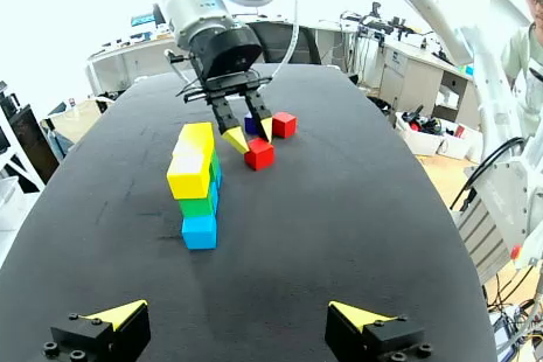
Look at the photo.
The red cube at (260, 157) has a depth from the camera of 32.4 centimetres.
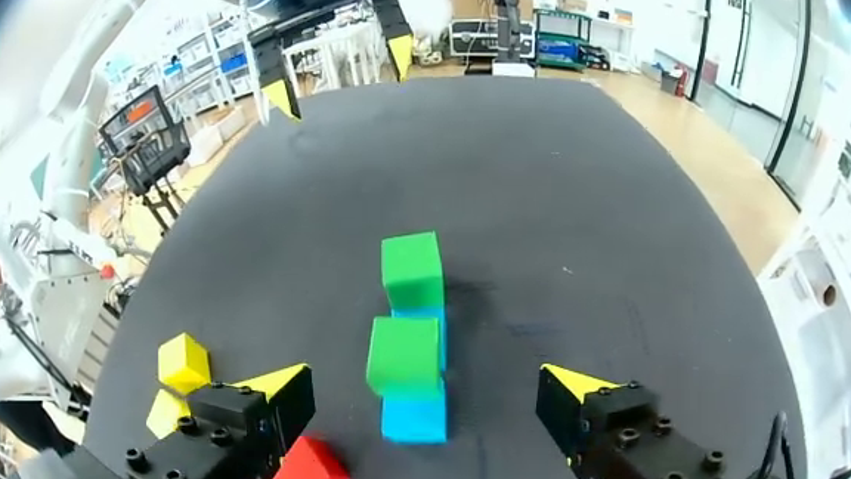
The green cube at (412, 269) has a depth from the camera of 15.4 centimetres.
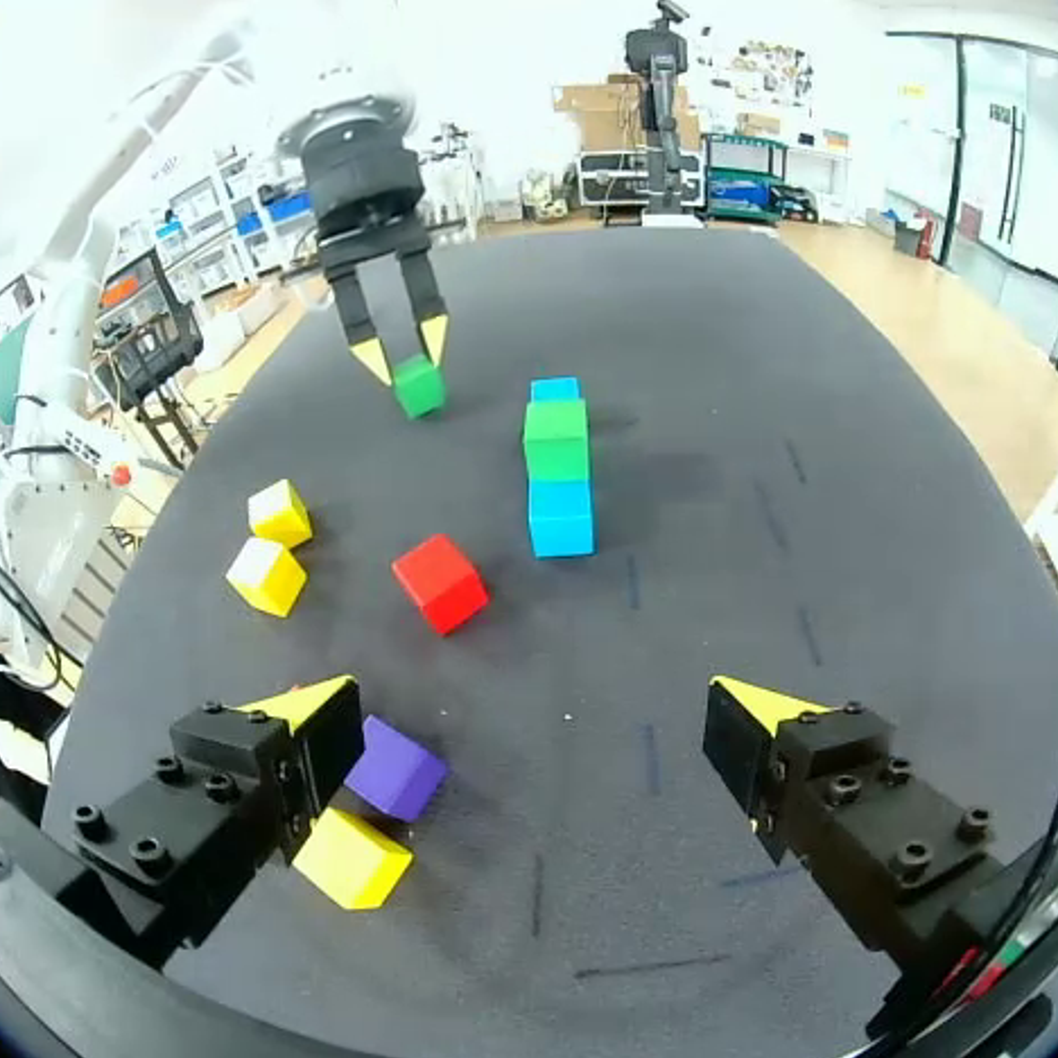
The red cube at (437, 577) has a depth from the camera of 21.0 centimetres.
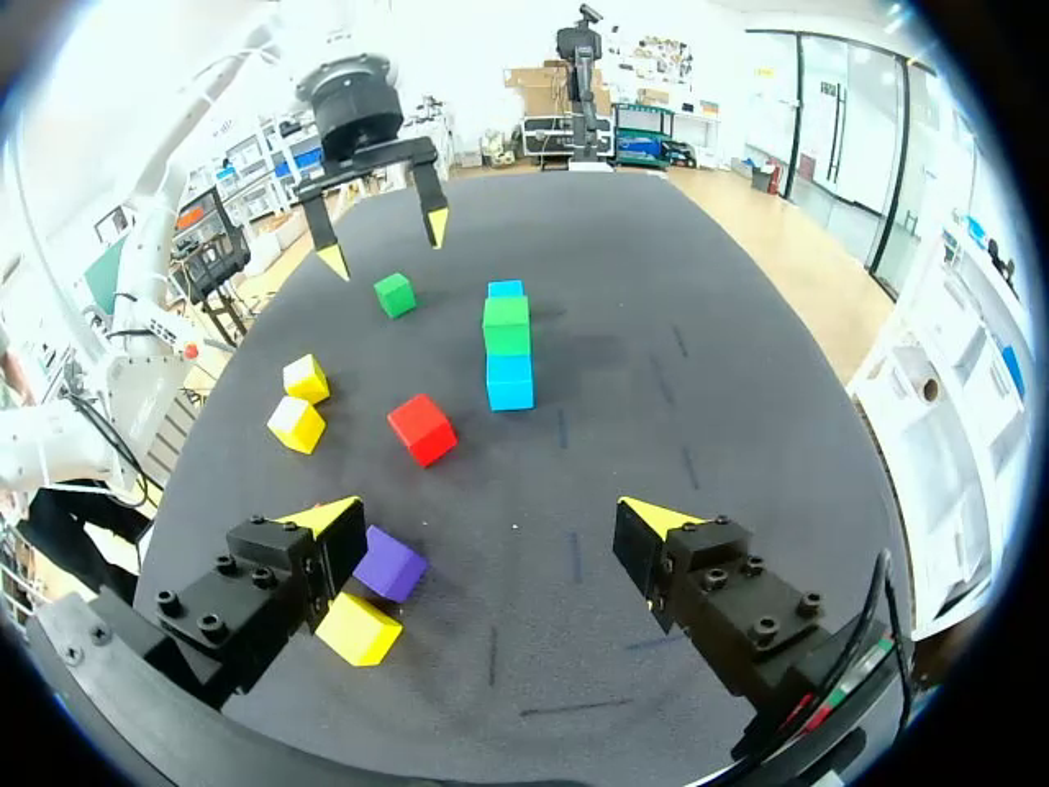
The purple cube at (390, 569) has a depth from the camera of 15.0 centimetres.
